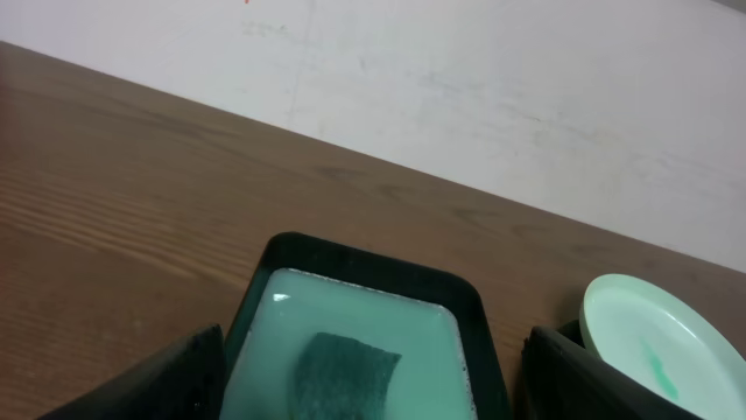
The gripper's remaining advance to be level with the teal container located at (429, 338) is 16.4 cm.
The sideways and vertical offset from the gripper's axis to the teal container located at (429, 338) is 4.6 cm to the right and 16.1 cm down.
